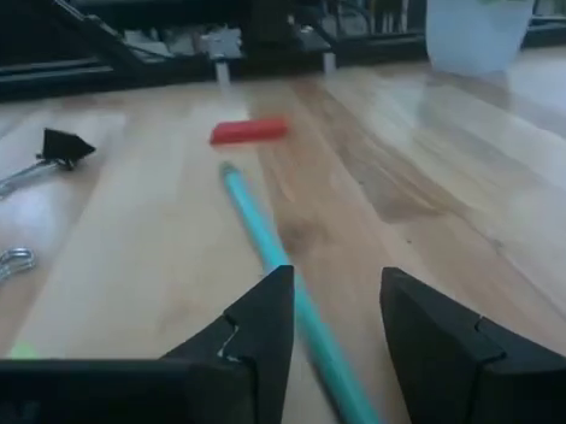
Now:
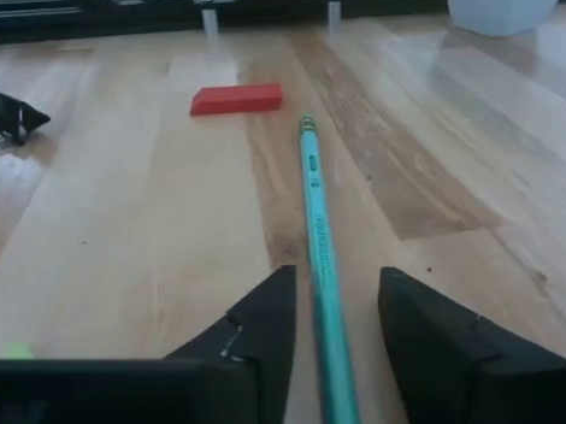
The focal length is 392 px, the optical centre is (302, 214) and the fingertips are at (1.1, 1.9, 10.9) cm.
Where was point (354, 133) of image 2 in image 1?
[349, 153]
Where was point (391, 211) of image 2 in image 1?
[378, 204]
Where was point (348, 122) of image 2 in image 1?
[344, 145]
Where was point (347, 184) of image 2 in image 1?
[344, 189]
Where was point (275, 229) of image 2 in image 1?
[286, 225]
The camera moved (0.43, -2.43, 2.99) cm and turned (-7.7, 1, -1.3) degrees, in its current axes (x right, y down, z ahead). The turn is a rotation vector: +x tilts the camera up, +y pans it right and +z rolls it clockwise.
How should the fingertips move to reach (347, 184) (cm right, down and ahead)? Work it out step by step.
In image 1: (344, 189)
Lens distortion: small
Without the rotation = (344, 189) rotated by (7.7, -1, 1.3) degrees = (339, 136)
Parallax in y = 136 - 184 = -48 px
Pixels from centre = 136 - 214 = -78 px
Depth = (focal length × move down - pixels from centre × move ahead) / parallax = (392 × (-2.43) - (-78) × 2.99) / (-48) = (-952.56 - (-233.22)) / (-48) = -719.34 / (-48) = 15.0 cm
Right of the camera = (x - centre x) × depth / focal length = (347 - 302) × 15.0 / 392 = 1.7 cm
Down from the camera = (y - centre y) × depth / focal length = (184 - 214) × 15.0 / 392 = -1.1 cm
From the fingertips = (right, down, depth) - fingertips = (1.7, -1.1, 15.0) - (1.1, 1.9, 10.9) = (0.6, -3.0, 4.1) cm
Between the fingers? no
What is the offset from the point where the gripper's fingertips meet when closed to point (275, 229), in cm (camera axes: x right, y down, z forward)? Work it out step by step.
In image 1: (286, 225)
Lens distortion: small
Without the rotation = (286, 225) rotated by (7.7, -1, 1.3) degrees = (279, 172)
Parallax in y = 172 - 229 = -57 px
Pixels from centre = 172 - 214 = -42 px
Depth = (focal length × move down - pixels from centre × move ahead) / parallax = (392 × (-2.43) - (-42) × 2.99) / (-57) = (-952.56 - (-125.58)) / (-57) = -826.98 / (-57) = 14.5 cm
Right of the camera = (x - centre x) × depth / focal length = (275 - 302) × 14.5 / 392 = -1.0 cm
Down from the camera = (y - centre y) × depth / focal length = (229 - 214) × 14.5 / 392 = 0.6 cm
From the fingertips = (right, down, depth) - fingertips = (-1.0, 0.6, 14.5) - (1.1, 1.9, 10.9) = (-2.1, -1.3, 3.6) cm
Between the fingers? no
